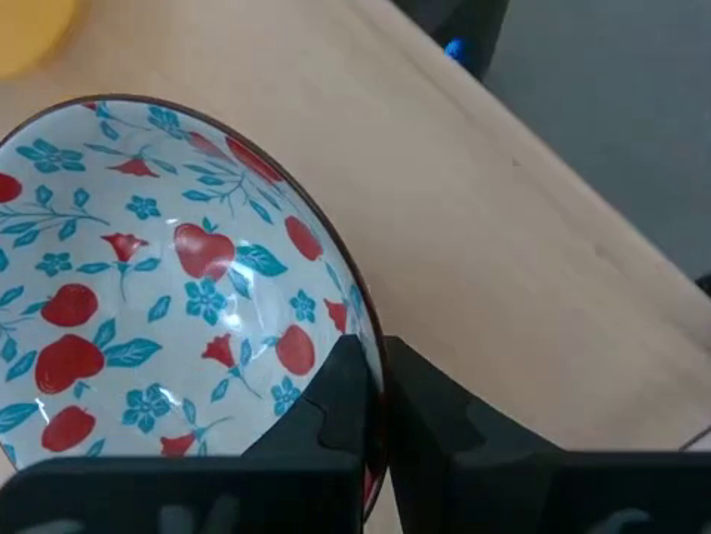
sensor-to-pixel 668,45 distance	1056 mm
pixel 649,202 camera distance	1067 mm
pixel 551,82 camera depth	1097 mm
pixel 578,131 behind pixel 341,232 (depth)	905 mm
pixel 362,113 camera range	183 mm
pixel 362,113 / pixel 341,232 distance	45 mm
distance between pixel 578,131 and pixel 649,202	213 mm
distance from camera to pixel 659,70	1059 mm
